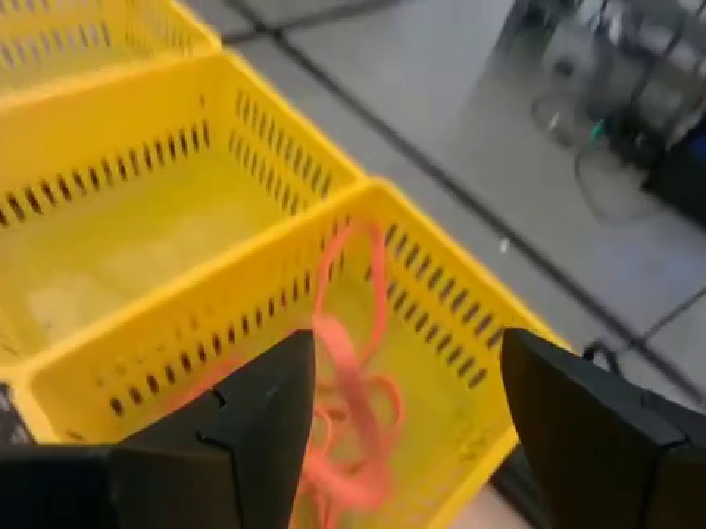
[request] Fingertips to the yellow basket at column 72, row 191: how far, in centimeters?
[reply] I'd put it at 20.2 cm.
